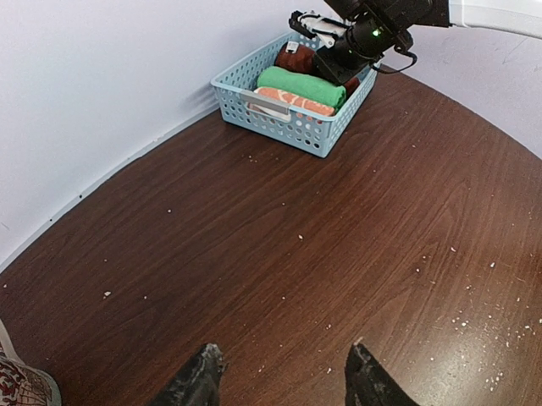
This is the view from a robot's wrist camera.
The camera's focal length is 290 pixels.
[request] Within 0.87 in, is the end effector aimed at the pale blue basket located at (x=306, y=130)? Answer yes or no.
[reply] no
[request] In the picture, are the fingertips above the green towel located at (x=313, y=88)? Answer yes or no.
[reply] no
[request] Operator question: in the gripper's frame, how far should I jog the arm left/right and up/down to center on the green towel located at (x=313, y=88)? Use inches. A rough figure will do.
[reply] 2 in right, 4 in up
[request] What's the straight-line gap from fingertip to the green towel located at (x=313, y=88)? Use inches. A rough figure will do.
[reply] 16 in
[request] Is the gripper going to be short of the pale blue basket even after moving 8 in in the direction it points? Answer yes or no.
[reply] yes
